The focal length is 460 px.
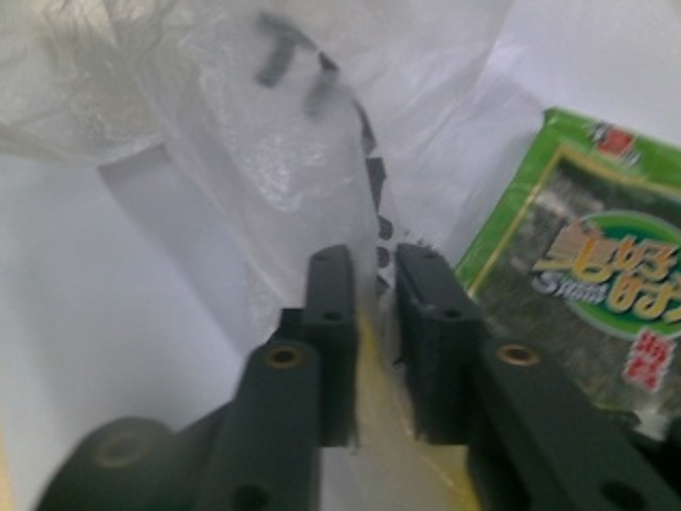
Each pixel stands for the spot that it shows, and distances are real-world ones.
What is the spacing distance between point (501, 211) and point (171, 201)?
0.160 meters

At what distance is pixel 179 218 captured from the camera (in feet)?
0.753

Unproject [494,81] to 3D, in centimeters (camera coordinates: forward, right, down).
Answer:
(24.6, 8.2, -9.2)

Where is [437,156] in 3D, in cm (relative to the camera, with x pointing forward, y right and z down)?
(22.2, 4.6, -4.7)

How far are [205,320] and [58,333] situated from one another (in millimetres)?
72

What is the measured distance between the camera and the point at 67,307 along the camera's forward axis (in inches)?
8.48

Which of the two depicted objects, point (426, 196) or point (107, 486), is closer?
point (107, 486)

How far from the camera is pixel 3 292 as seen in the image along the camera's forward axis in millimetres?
226

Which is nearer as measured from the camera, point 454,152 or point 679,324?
point 679,324

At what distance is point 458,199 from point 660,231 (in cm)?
7.7

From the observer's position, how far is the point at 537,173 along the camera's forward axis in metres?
0.186

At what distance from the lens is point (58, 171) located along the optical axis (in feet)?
0.860

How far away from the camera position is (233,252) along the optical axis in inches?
8.46

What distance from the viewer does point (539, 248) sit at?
6.72 inches

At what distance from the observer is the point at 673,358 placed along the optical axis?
0.483 ft

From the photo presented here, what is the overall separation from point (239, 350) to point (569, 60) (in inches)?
8.80

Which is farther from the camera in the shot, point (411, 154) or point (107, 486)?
point (411, 154)
